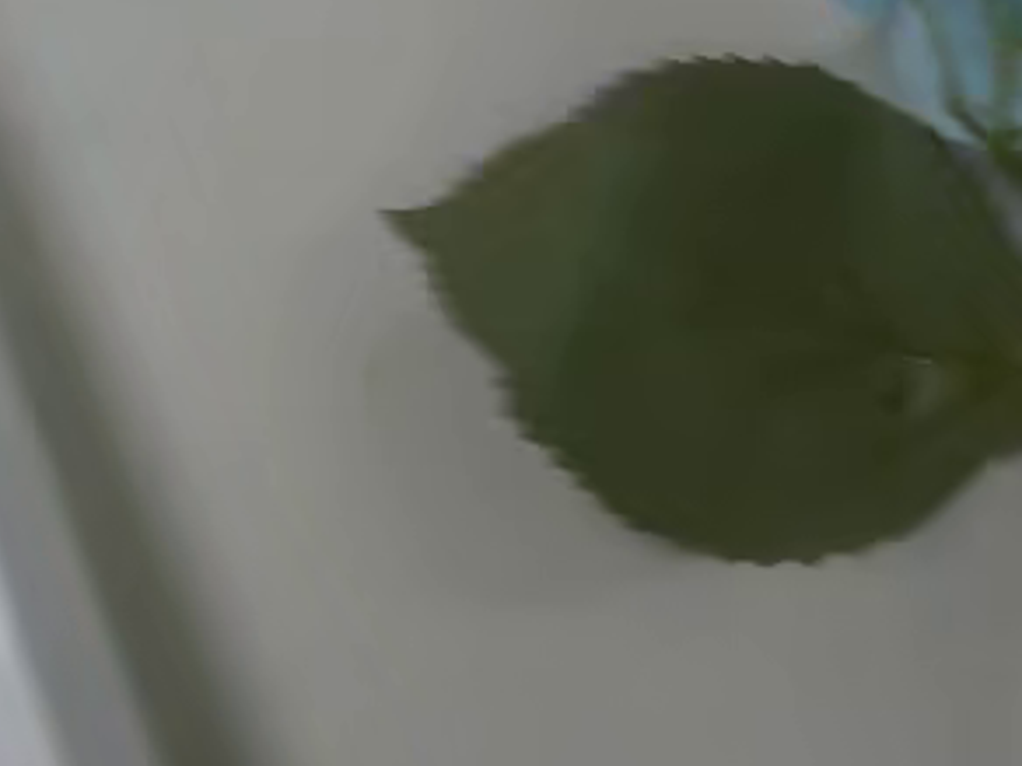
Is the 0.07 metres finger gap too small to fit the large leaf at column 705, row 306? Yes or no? Yes
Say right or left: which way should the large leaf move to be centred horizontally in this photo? Left
